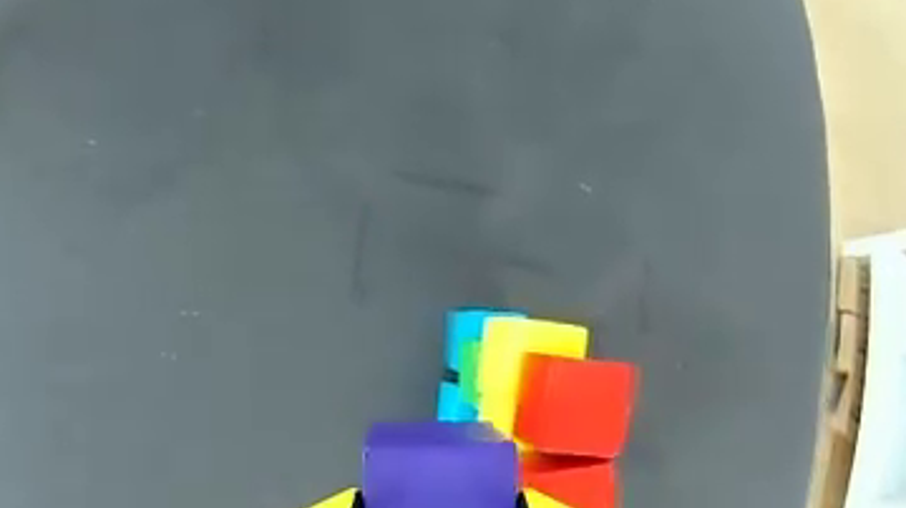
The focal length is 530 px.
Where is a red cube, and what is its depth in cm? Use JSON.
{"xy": [575, 408], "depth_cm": 15.9}
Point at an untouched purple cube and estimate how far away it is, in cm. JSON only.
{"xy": [439, 479], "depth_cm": 10.8}
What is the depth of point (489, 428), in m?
0.12
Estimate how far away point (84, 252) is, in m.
0.23
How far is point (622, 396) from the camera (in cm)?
16.2
